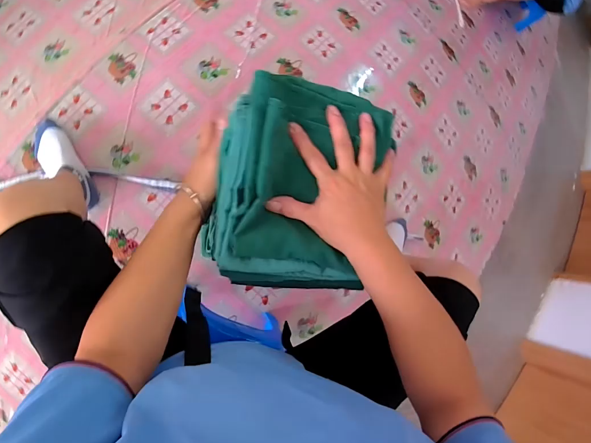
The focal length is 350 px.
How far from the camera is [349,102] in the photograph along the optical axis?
1.355 ft

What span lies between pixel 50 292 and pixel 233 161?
0.23 meters

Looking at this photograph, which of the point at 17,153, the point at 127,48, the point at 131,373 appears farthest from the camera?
the point at 127,48

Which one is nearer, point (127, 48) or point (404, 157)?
point (127, 48)

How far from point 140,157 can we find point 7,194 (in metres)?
0.46

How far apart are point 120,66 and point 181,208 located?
21.94 inches

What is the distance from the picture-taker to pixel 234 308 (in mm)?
785

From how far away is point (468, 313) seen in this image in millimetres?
460

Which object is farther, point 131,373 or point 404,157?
point 404,157

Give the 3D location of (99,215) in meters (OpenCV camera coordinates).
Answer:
(-0.421, -0.018, 0.678)

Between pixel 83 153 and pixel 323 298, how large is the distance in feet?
2.19

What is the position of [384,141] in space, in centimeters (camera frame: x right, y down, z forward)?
(11.4, -9.9, 42.4)

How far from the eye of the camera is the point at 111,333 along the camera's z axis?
11.26 inches

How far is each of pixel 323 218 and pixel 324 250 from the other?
0.04 metres

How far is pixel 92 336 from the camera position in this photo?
280 mm

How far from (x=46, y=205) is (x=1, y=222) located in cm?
5.4

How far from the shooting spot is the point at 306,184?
0.41 metres

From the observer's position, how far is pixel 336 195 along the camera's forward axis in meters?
0.39

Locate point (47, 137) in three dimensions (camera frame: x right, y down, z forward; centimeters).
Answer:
(-51.4, -19.2, 59.5)

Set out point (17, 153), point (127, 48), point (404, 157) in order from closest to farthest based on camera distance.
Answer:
point (17, 153)
point (127, 48)
point (404, 157)

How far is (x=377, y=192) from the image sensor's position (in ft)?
1.33

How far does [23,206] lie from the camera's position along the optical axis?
10.43 inches
